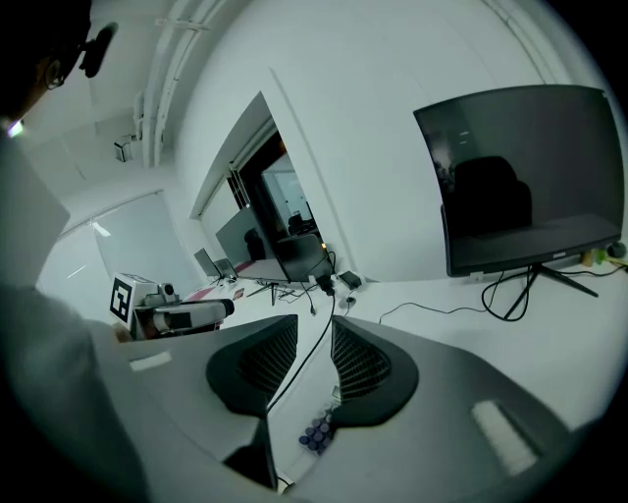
How far apart, point to point, are the surface at (341, 228) and the surface at (328, 300)? Give it in centimetres. Roughly is fine. Reply in plain English.

They're about 30 centimeters apart.

dist the surface at (260, 276) to the surface at (217, 229)? Give it in centimetres. Roughly is fine. Reply in plain English.

Looks like 142 centimeters.

How far into the scene is the surface at (328, 300), counting from the camera? Give it in centimetres. Roughly is fine. Reply in plain English.

57 centimeters, roughly.

The surface at (431, 156) is how far from the camera? Give it in centimetres. Roughly is fine. Reply in plain English.

Approximately 21 centimeters.

Say which is nearer to the lens: the surface at (217, 229) or the surface at (260, 276). Reply in plain English.

Looks like the surface at (260, 276).

Which is farther from the spot the photo was taken from, the surface at (314, 357) or the surface at (341, 228)? Reply in plain English.

That's the surface at (341, 228).

